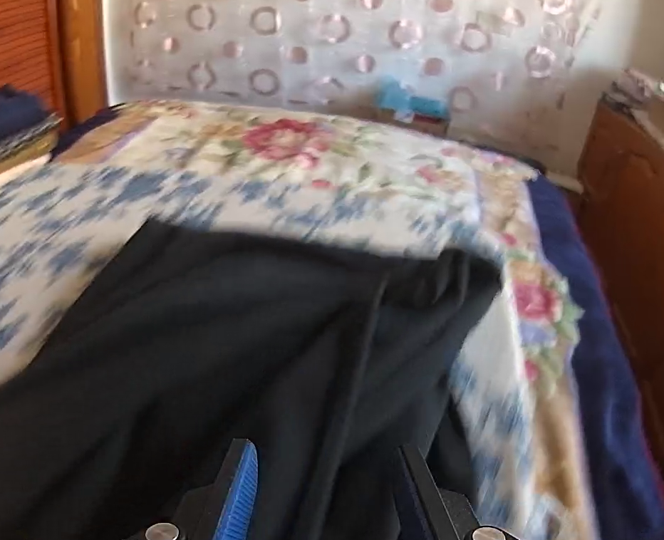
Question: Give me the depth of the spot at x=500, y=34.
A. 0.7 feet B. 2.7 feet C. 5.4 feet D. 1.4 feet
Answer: C.

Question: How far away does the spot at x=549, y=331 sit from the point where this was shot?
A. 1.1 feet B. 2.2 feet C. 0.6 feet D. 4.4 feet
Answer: B.

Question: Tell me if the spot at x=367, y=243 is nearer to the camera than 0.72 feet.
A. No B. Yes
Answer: A.

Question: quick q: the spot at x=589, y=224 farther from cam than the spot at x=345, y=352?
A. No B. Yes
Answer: B.

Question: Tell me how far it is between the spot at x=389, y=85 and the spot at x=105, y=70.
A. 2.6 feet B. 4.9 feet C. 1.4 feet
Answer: B.

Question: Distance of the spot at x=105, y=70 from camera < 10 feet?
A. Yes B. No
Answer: A.

